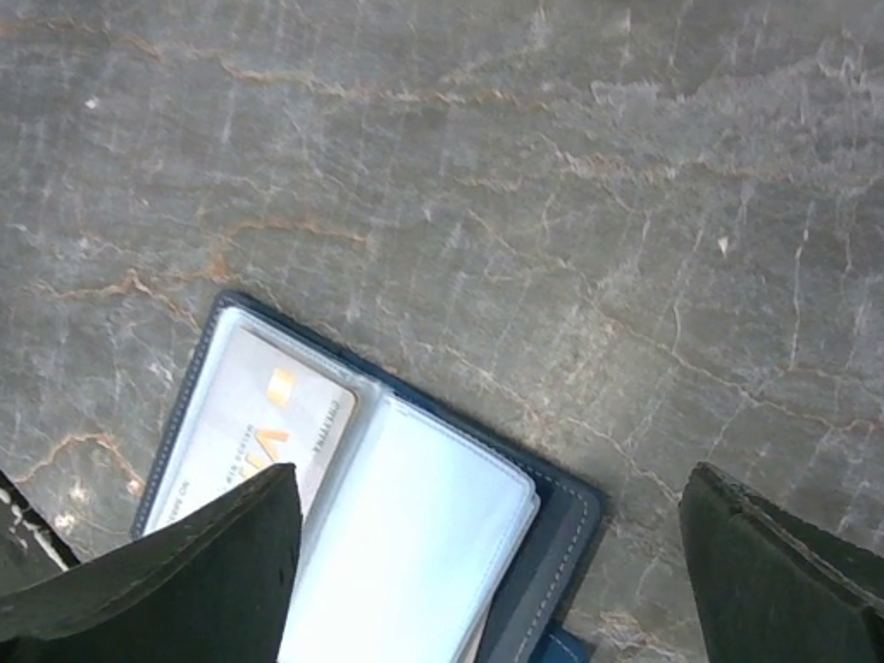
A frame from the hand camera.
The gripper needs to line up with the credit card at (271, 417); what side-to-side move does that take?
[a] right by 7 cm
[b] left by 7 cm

b

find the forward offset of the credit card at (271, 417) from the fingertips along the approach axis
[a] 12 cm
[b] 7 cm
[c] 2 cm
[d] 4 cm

b

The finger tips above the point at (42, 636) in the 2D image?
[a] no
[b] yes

b

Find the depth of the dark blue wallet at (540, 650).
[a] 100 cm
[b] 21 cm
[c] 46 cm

b

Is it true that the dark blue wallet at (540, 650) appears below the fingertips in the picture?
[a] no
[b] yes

b

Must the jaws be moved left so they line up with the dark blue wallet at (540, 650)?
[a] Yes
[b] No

b

